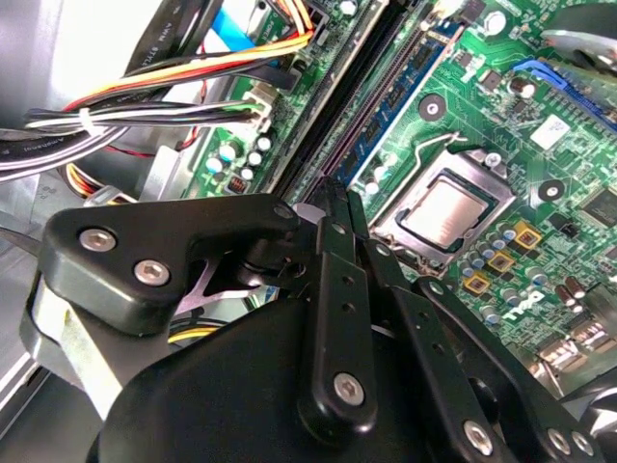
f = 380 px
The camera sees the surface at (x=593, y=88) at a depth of 12.8 centimetres.
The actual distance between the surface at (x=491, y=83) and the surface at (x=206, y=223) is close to 13.7 centimetres.
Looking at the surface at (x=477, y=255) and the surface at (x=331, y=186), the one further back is the surface at (x=477, y=255).
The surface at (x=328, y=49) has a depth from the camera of 15.8 centimetres.
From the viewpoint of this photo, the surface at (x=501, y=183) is 18.1 centimetres away.
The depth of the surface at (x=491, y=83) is 16.2 centimetres.
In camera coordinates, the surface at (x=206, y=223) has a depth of 9.5 centimetres.
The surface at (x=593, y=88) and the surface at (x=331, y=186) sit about 9.9 centimetres from each other.
